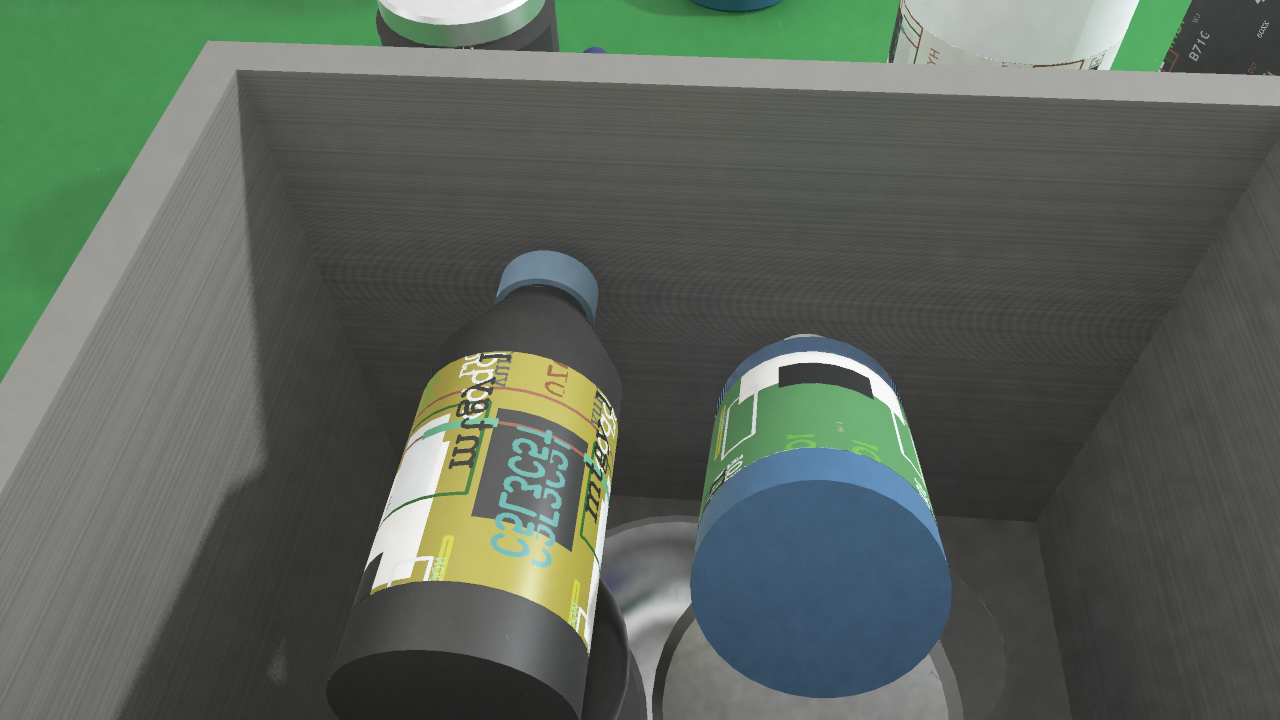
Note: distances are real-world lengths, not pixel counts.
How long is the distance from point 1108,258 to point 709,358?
0.429 ft

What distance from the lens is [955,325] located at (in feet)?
1.04

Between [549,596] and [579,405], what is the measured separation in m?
0.05

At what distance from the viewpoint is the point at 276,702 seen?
30.7cm

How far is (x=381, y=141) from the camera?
27.6cm

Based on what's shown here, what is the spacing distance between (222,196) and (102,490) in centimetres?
8.5

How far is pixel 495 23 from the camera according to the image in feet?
1.42

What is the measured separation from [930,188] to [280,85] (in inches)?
7.17

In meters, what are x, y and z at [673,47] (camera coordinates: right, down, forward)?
(0.022, -0.205, 0.633)

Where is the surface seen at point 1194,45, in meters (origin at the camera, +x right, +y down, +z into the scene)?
(0.231, -0.131, 0.403)

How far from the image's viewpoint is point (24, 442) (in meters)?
0.19

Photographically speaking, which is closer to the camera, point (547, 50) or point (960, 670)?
point (960, 670)

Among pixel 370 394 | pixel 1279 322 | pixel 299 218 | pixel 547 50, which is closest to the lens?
pixel 1279 322

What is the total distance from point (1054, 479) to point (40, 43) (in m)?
0.68

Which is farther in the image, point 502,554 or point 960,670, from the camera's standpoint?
point 960,670

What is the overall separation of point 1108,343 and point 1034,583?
0.12m

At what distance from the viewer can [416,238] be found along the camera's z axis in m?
0.31

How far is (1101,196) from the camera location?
27.0 cm

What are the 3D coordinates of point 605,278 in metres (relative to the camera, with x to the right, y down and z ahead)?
(-0.011, -0.026, 0.314)

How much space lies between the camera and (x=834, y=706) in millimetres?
260

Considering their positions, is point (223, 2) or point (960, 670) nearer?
point (960, 670)

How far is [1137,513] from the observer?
1.045 feet

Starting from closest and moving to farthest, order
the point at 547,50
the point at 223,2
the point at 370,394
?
the point at 370,394 → the point at 547,50 → the point at 223,2
